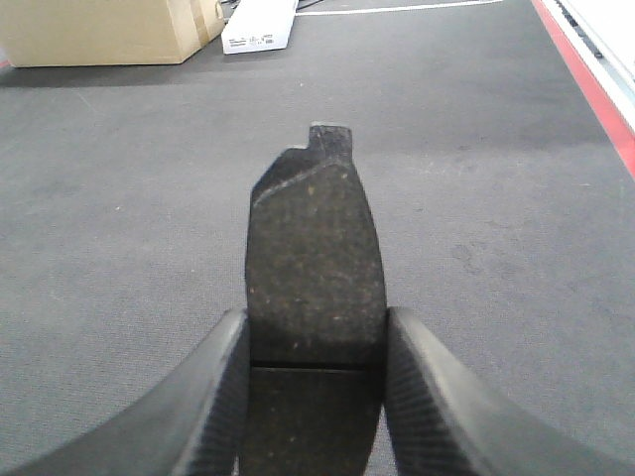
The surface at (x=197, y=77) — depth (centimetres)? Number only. 99.5
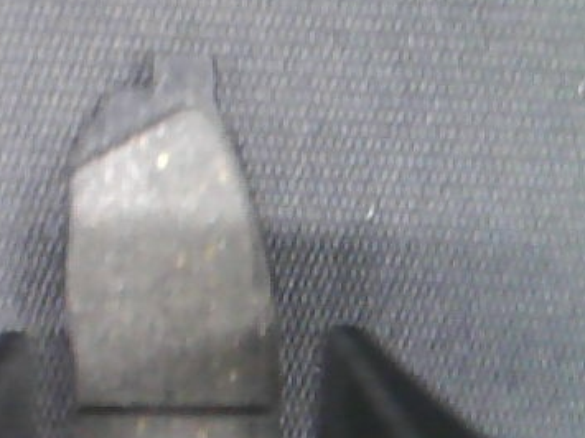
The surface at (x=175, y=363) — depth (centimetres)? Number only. 13.7
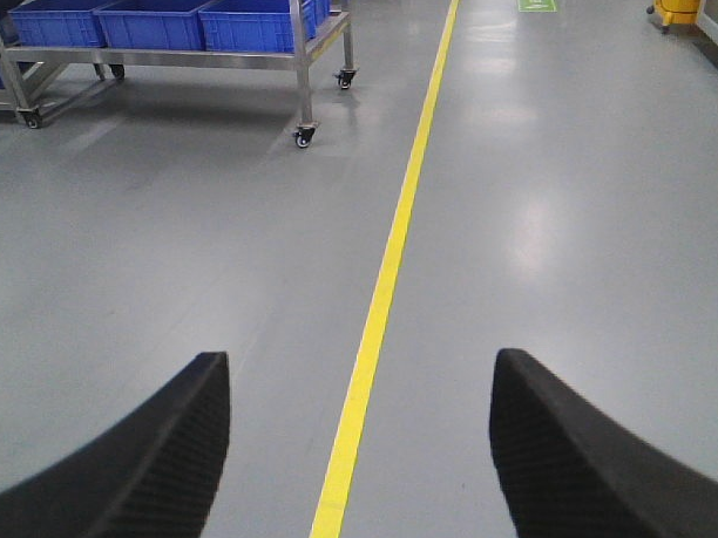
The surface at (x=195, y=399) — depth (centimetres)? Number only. 9.6
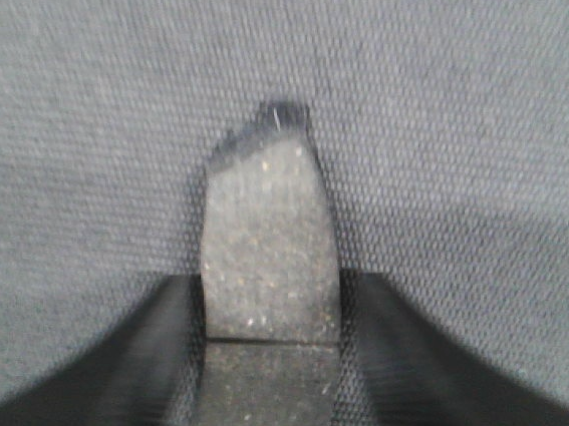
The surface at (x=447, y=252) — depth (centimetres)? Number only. 14.1
